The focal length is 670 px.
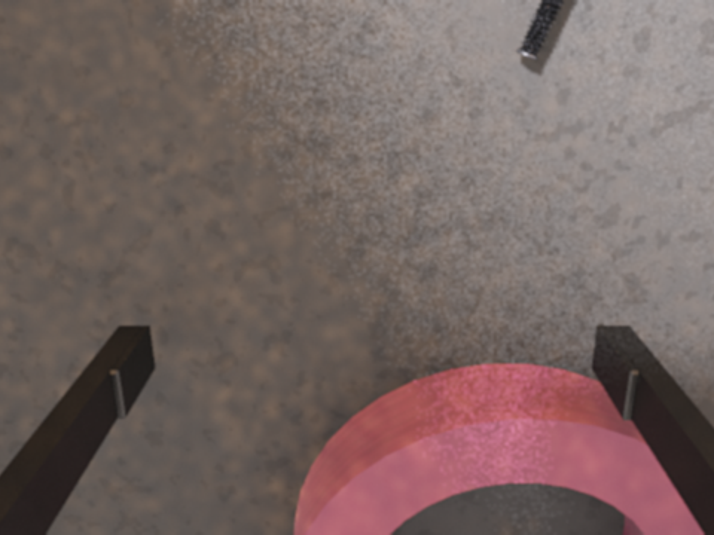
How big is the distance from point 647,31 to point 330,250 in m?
0.083

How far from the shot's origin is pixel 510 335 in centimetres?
16.7

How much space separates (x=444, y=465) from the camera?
152mm

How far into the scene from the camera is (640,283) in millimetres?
162

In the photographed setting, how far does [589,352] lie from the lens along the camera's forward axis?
16.9 cm

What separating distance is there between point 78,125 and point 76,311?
46mm

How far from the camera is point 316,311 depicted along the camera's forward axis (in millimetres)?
164

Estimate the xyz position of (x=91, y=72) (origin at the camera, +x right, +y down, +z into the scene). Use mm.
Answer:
(-57, -42, 142)

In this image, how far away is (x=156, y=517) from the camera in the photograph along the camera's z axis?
0.615 ft

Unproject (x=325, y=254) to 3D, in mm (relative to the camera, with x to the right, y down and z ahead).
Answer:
(-8, -3, 159)

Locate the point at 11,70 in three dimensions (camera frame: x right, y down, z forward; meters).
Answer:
(-0.074, -0.042, 0.142)

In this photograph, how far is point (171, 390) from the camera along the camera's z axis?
17.2 cm

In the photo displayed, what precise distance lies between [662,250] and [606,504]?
0.076m

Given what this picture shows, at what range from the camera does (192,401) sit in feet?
0.569

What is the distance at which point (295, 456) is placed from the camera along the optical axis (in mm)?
180
